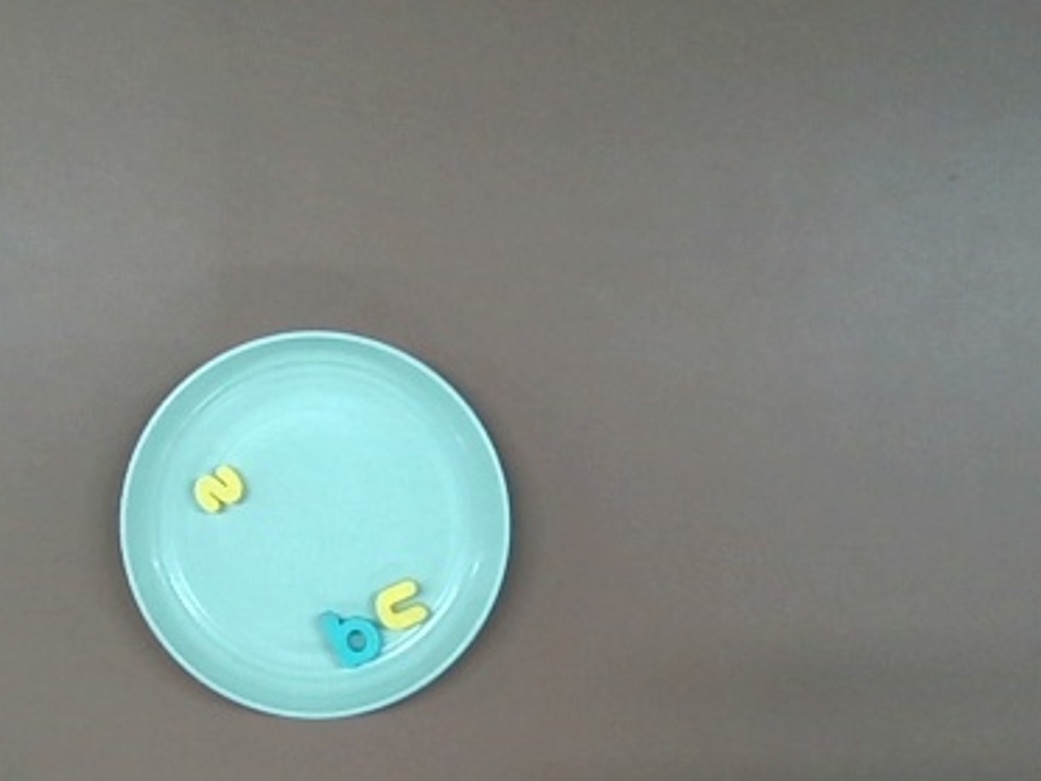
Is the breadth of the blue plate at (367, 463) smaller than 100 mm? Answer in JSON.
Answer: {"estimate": false}
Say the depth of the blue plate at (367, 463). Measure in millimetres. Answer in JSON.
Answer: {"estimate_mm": 568}
